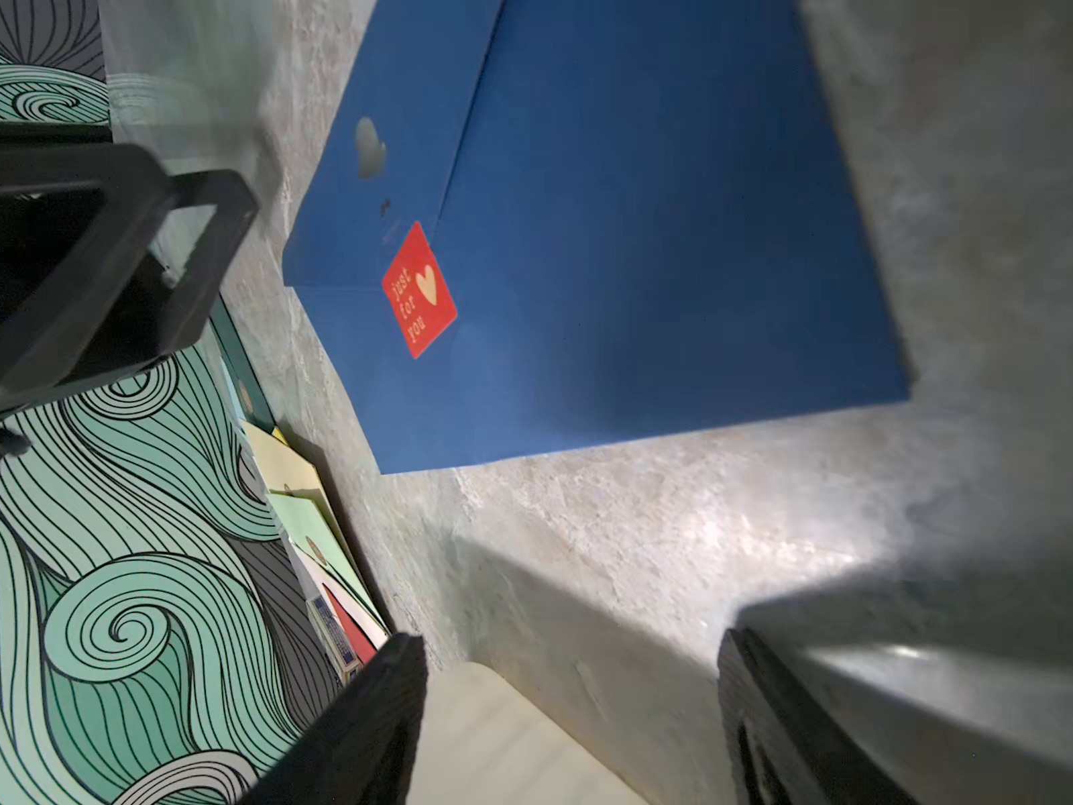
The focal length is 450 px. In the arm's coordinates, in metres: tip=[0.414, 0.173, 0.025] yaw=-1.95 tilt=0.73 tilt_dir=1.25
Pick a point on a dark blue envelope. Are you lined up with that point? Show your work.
Dark blue envelope: pixel (607, 152)
Going straight down, the gripper lands at: (632, 580)
Error right in the picture: about -0.013 m
Error up in the picture: about 0.087 m
Picture right, in the arm's axes = (cos(yaw), sin(yaw)) = (cos(-1.95), sin(-1.95)) = (-0.370, -0.929)
Picture up, in the arm's axes = (-sin(yaw), cos(yaw)) = (0.929, -0.370)
Move = error right * picture right + error up * picture up = -0.013 * (-0.370, -0.929) + 0.087 * (0.929, -0.370) = (0.086, -0.020) m
Target = tip + move = (0.414, 0.173) + (0.086, -0.020) = (0.500, 0.153) m
Distance to move = sqrt(0.086^2 + (-0.020)^2) = 0.088 m
Lined up (within 0.02 m)? 0.088 >= 0.02, so no
